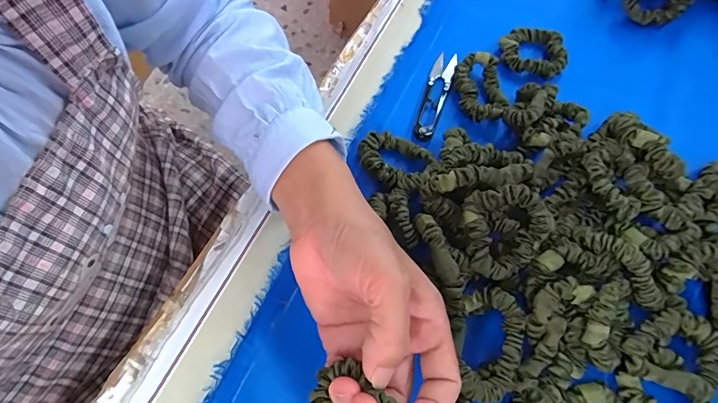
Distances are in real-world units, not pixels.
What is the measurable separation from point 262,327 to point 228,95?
17.4cm

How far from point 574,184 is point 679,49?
0.234 m

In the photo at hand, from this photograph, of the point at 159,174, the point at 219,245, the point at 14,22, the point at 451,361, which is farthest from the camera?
the point at 159,174

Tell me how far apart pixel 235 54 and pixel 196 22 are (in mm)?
41

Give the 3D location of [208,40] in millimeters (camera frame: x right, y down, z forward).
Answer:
(-117, -125, 318)

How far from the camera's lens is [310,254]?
0.255 meters

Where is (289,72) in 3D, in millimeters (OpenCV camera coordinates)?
(-53, -97, 313)

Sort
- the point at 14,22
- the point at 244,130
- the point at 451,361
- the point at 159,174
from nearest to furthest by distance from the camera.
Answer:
the point at 14,22
the point at 451,361
the point at 244,130
the point at 159,174

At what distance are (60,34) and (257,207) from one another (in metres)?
0.176

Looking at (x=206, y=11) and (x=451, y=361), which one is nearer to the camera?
(x=451, y=361)

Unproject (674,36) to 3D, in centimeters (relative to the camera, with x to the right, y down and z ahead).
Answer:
(32.5, -17.1, 45.3)

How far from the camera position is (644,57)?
0.463 m

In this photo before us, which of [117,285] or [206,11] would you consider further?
[117,285]

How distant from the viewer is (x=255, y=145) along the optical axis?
29.2cm

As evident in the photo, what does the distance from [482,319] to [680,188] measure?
197 millimetres

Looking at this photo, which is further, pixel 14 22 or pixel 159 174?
pixel 159 174

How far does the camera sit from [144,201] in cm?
37.3

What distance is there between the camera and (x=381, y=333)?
0.702 feet

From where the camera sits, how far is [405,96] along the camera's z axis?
0.404m

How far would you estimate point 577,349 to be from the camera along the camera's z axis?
304 millimetres

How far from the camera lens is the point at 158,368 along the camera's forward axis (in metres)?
0.289

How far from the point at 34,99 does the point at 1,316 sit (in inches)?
4.51

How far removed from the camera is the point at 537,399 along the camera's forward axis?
28.3 cm
